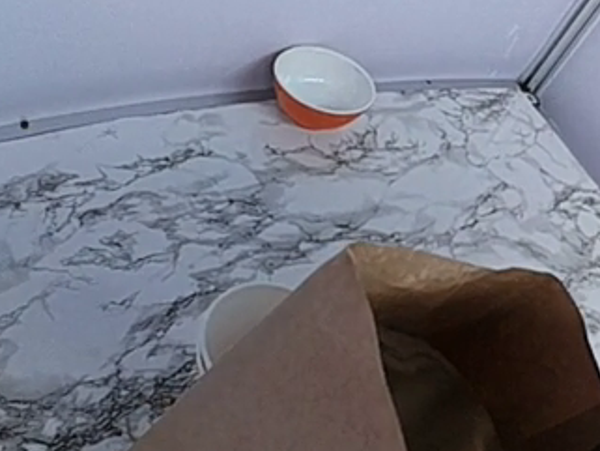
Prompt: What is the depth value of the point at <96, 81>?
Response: Maybe 25.1 inches.

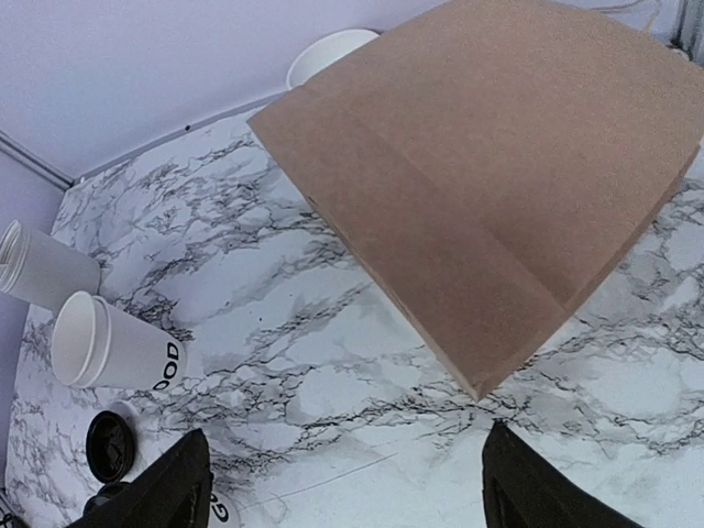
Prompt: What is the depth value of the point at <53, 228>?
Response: Maybe 26.6 inches.

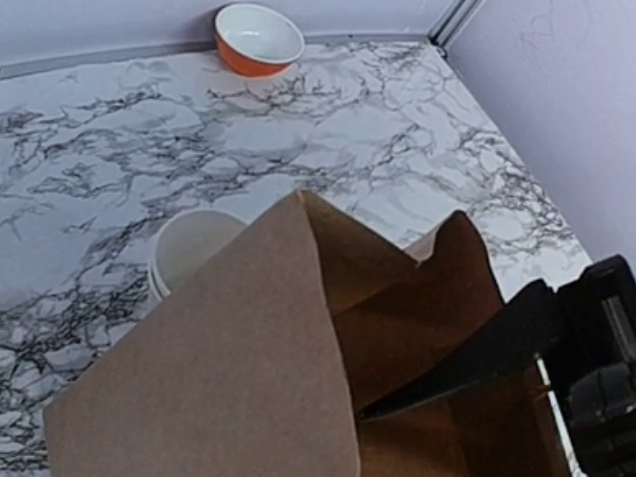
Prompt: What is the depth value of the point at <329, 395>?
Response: Maybe 5.9 inches.

